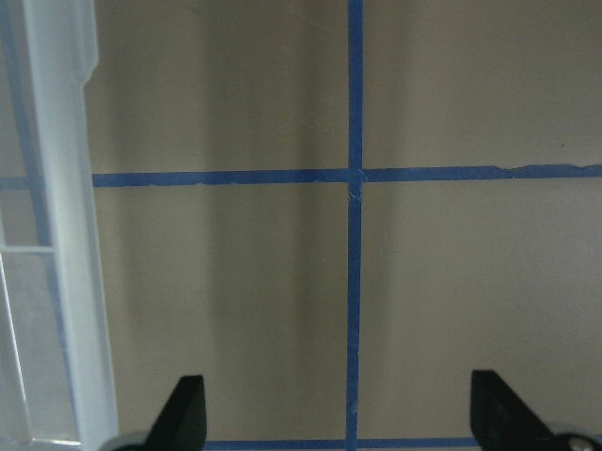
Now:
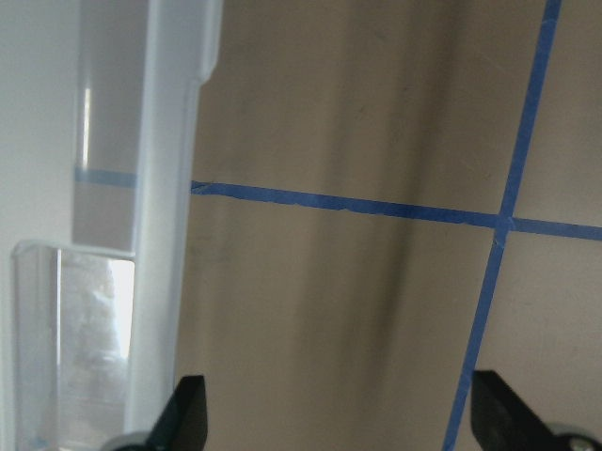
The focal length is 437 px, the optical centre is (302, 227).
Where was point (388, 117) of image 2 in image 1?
[219, 89]
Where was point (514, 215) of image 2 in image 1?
[363, 167]
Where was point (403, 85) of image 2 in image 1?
[228, 56]
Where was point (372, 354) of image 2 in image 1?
[256, 321]
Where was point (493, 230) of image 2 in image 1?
[346, 184]
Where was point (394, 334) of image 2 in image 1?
[274, 299]
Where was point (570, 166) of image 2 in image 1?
[408, 111]
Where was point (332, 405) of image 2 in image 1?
[230, 375]
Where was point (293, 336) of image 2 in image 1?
[178, 313]
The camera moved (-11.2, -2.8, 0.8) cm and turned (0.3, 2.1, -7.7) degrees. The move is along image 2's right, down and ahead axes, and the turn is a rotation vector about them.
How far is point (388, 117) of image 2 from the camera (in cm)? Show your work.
In image 1: (219, 89)
Lens distortion: small
Corrected for the turn = (219, 89) rotated by (-0.3, -2.1, 7.7) degrees = (222, 80)
Shift in x = 222 - 388 = -166 px
Pixels from centre = 222 - 302 = -80 px
Depth = (focal length * move right - pixels from centre * move ahead) / shift = (437 * (-11.2) - (-80) * 0.8) / (-166) = (-4894.4 - (-64)) / (-166) = -4830.4 / (-166) = 29.1 cm
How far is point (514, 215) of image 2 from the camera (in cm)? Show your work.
In image 1: (363, 167)
Lens distortion: small
Corrected for the turn = (363, 167) rotated by (-0.3, -2.1, 7.7) degrees = (354, 177)
Shift in x = 354 - 514 = -160 px
Pixels from centre = 354 - 302 = 52 px
Depth = (focal length * move right - pixels from centre * move ahead) / shift = (437 * (-11.2) - 52 * 0.8) / (-160) = (-4894.4 - 41.6) / (-160) = -4936 / (-160) = 30.9 cm
